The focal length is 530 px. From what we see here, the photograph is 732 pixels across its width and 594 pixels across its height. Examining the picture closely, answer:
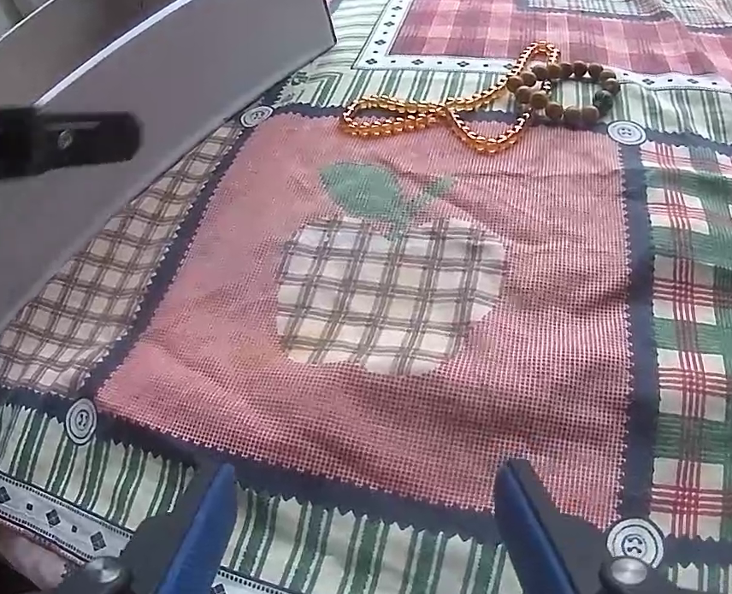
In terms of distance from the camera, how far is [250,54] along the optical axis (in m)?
0.344

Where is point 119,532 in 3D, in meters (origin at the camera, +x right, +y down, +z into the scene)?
(-0.109, 0.103, 0.197)

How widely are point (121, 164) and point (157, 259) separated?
0.078 metres

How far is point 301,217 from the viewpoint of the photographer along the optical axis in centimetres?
28.6

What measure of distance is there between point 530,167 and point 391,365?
0.469 feet

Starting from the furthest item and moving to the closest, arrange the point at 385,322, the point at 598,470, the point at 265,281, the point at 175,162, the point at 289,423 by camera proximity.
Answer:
the point at 175,162
the point at 265,281
the point at 385,322
the point at 289,423
the point at 598,470

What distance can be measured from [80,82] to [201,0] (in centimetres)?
9.4

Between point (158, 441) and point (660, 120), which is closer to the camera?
point (158, 441)

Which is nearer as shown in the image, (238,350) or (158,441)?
(158,441)

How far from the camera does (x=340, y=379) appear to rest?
0.214m

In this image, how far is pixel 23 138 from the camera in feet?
0.395

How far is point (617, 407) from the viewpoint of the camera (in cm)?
18.9

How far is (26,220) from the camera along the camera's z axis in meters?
0.273

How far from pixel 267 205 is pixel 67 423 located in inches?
6.41

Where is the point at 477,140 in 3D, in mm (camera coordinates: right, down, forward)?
(64, -91, 291)

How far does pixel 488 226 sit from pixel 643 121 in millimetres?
137

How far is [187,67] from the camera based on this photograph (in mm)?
312

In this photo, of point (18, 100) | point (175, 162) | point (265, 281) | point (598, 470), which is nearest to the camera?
point (598, 470)

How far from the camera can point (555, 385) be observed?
19.7 cm

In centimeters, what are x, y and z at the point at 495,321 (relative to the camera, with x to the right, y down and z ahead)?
(5.6, 1.0, 22.2)

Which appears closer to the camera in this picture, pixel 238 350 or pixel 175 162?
pixel 238 350

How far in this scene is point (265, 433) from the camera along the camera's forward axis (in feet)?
0.677

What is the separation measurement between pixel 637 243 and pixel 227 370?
0.203m
